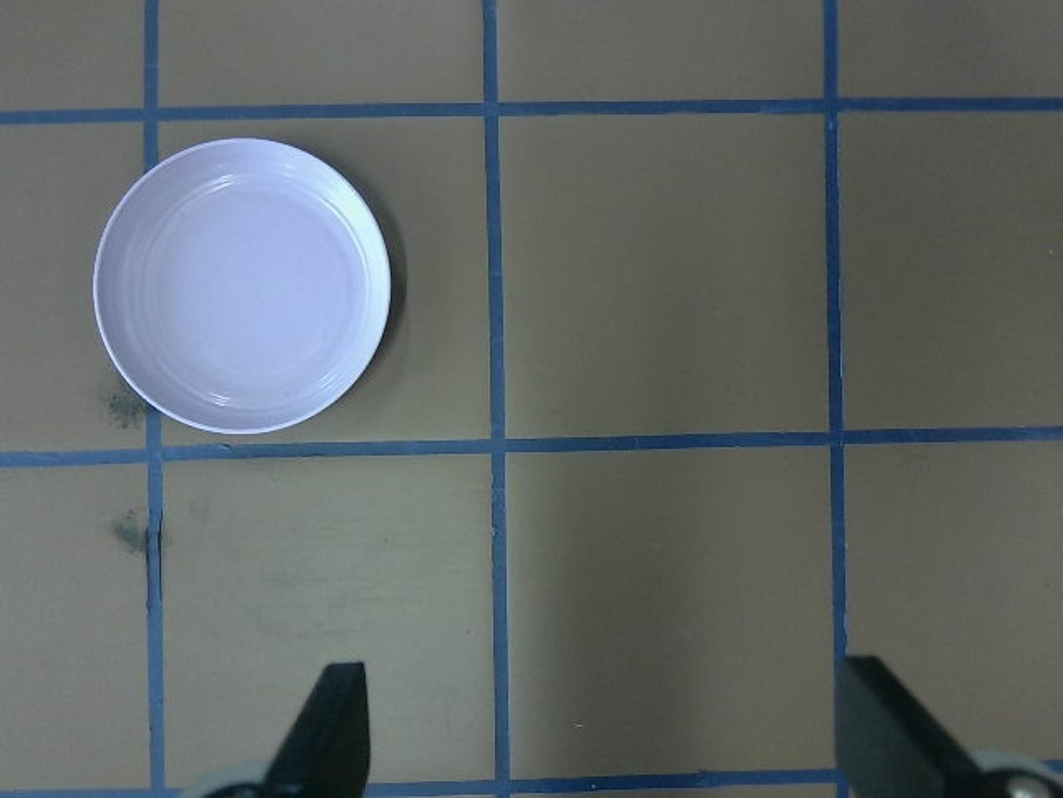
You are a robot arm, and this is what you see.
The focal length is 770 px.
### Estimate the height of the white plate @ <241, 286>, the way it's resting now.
0.023 m

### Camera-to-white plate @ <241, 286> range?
0.536 m

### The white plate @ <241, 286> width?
0.197 m

